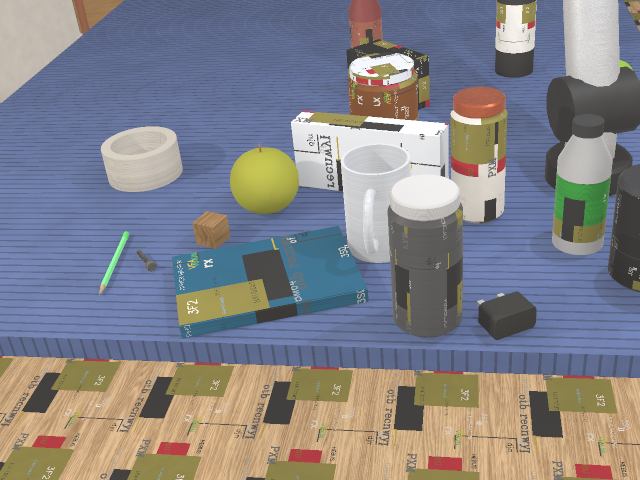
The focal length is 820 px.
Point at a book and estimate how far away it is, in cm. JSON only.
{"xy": [265, 281], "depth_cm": 85.2}
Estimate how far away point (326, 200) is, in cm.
101.8
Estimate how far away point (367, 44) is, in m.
1.260
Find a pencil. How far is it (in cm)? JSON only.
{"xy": [114, 262], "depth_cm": 92.8}
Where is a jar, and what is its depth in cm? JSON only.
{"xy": [479, 152], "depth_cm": 88.7}
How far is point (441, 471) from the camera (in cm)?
180.7
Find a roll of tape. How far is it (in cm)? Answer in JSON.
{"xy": [144, 165], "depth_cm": 106.4}
